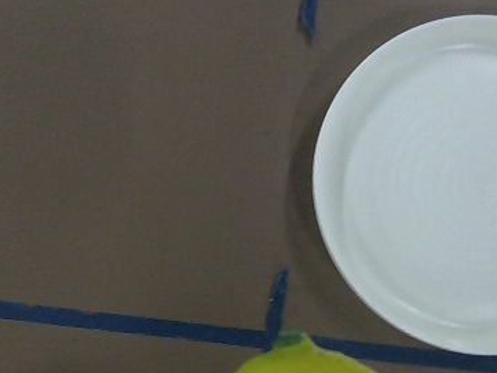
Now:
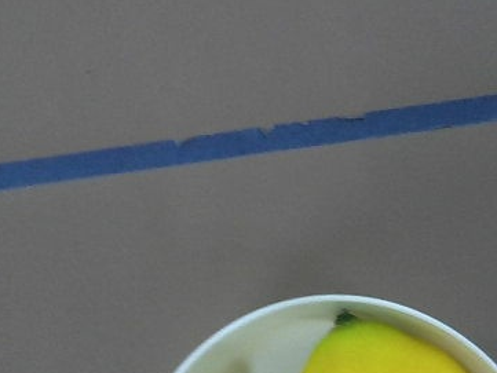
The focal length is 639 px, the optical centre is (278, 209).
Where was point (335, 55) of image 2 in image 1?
[88, 269]
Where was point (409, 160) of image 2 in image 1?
[117, 350]
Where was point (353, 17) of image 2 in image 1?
[107, 246]
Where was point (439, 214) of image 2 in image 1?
out of view
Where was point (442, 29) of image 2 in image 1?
[163, 270]
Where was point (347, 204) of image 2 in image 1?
[69, 369]
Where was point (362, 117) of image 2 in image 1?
[95, 314]
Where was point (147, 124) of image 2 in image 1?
out of view
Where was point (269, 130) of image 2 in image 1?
[31, 307]
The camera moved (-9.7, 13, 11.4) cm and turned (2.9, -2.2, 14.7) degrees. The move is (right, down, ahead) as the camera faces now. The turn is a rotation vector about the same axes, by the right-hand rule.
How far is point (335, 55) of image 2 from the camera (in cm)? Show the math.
Match in image 1: (88, 269)
Lens distortion: small
Without the rotation = (88, 269) rotated by (-2.9, 2.2, -14.7) degrees = (138, 344)
Parallax in y = 344 - 55 = 289 px
Pixels from centre = 344 - 209 = 135 px
Depth = (focal length × move down - pixels from centre × move ahead) / parallax = (639 × 13 - 135 × 11.4) / 289 = (8307 - 1539) / 289 = 6768 / 289 = 23.4 cm
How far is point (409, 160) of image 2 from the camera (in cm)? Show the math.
Match in image 1: (117, 350)
Lens distortion: small
Without the rotation = (117, 350) rotated by (-2.9, 2.2, -14.7) degrees = (186, 416)
Parallax in y = 416 - 160 = 256 px
Pixels from centre = 416 - 209 = 207 px
Depth = (focal length × move down - pixels from centre × move ahead) / parallax = (639 × 13 - 207 × 11.4) / 256 = (8307 - 2359.8) / 256 = 5947.2 / 256 = 23.2 cm
